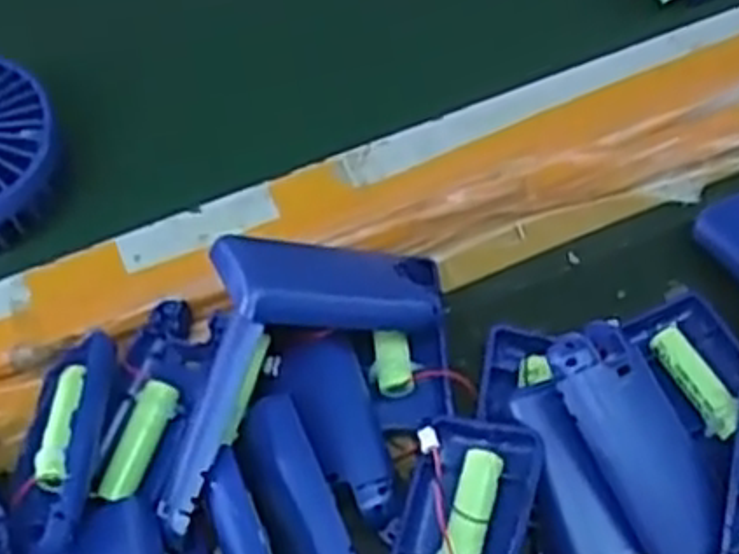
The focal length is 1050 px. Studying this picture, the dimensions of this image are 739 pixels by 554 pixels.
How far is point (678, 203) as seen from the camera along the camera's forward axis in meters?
0.474

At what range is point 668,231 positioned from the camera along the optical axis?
47.0 centimetres

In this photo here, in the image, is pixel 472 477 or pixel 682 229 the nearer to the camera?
pixel 472 477

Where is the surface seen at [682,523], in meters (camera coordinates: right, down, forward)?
(0.112, 0.088, 0.376)

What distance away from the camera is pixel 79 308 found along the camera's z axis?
0.437 meters

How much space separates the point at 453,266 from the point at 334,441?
0.332ft

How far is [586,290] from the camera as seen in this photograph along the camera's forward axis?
17.89 inches

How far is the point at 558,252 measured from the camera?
1.525 feet

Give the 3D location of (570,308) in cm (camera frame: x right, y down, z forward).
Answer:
(8.6, 1.3, 44.8)

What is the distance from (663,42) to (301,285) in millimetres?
228

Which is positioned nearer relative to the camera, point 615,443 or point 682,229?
point 615,443

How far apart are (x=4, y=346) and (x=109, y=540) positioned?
10.3cm

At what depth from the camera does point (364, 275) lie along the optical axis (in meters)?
0.412

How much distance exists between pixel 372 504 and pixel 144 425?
0.095 m

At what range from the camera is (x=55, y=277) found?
44.3cm

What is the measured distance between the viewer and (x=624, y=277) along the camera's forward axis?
1.509ft

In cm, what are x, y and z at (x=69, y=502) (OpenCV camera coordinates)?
(-10.4, 7.8, 36.5)

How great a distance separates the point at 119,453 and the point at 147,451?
1.1 centimetres

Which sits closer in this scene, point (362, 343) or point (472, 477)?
point (472, 477)

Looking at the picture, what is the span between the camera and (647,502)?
37.5cm

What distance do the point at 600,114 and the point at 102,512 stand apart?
0.273 metres
